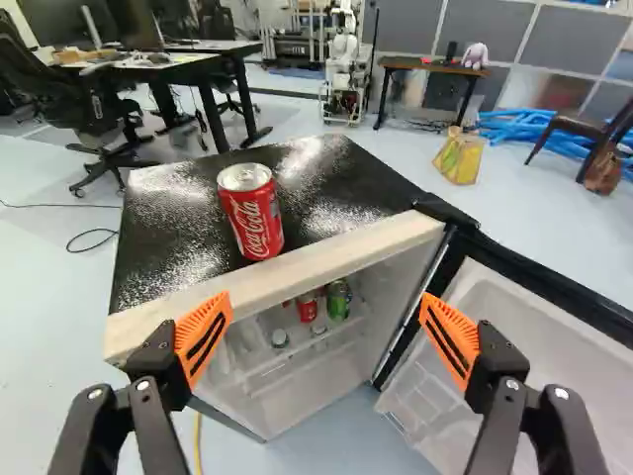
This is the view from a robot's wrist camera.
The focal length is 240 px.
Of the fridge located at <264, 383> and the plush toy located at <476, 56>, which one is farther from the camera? The plush toy is more distant.
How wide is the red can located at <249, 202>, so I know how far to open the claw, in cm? About 5.5 cm.
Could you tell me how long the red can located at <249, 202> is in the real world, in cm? Around 11.4 cm, longest side.
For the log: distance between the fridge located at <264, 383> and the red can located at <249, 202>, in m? The distance is about 0.691 m.
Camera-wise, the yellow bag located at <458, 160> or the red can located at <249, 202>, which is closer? That's the red can.
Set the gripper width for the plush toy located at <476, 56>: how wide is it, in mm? Just about 222 mm.
